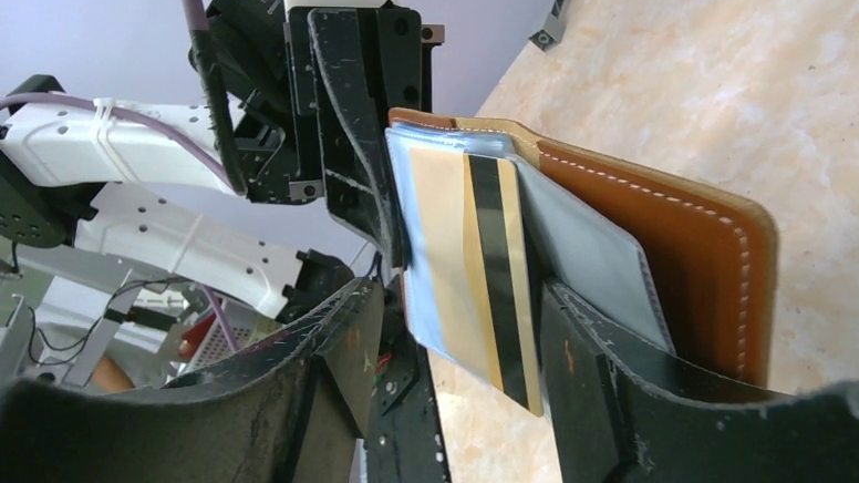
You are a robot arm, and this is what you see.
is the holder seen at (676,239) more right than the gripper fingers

Yes

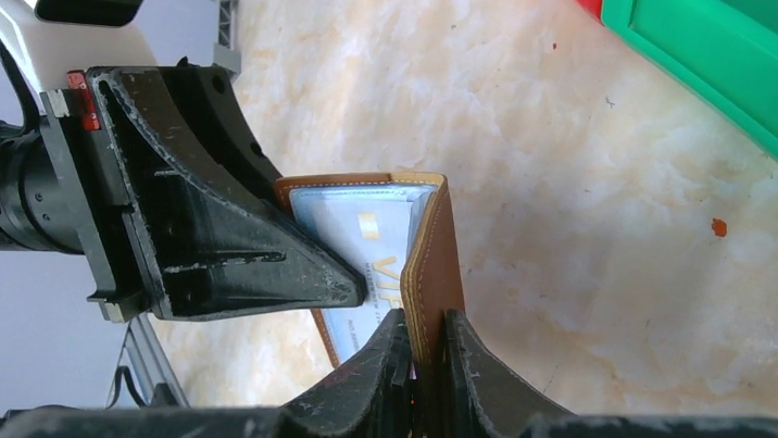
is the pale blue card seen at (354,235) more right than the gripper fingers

No

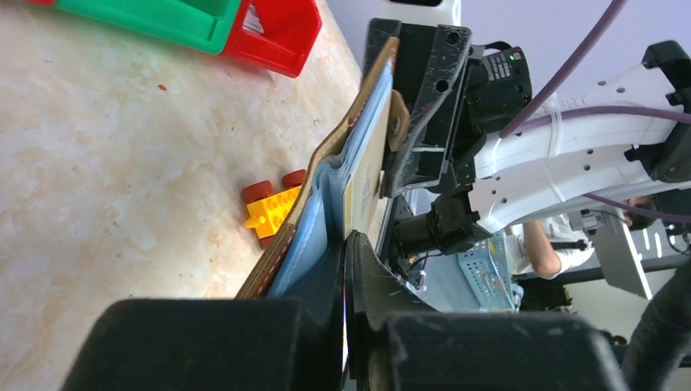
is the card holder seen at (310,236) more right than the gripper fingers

No

